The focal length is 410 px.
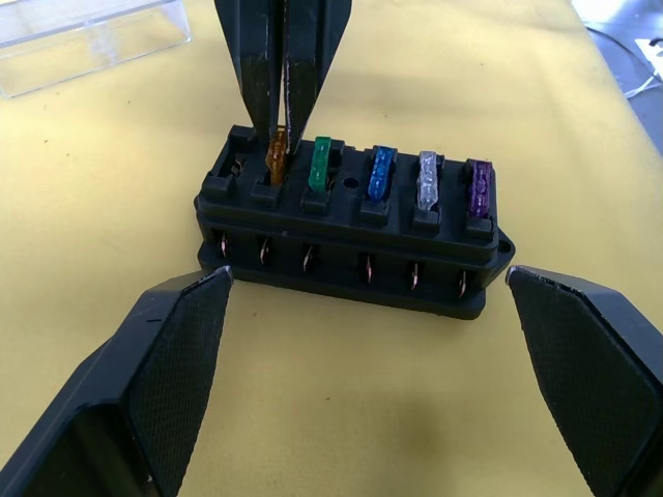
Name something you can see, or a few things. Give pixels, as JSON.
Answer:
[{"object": "clear cover", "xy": [90, 34]}]

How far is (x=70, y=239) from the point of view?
0.468 ft

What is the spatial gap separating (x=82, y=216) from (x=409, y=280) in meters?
0.119

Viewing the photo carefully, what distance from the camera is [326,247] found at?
12.7 cm

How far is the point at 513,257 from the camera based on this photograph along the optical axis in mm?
146

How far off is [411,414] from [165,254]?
95mm

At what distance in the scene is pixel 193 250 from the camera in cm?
14.4

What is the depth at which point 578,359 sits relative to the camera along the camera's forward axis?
0.245 ft

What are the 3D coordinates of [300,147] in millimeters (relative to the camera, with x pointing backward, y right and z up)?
(-134, -9, 33)

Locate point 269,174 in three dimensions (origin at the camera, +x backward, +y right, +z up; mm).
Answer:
(-128, -18, 23)

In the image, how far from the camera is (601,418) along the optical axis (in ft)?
0.225

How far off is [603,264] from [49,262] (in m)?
0.193

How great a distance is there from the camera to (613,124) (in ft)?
0.647

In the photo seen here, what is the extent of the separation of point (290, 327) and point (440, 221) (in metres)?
0.056

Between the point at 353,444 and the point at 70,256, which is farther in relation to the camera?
the point at 70,256

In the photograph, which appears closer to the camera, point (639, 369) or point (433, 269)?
point (639, 369)

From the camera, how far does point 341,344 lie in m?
0.126

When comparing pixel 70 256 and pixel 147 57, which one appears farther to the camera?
pixel 147 57
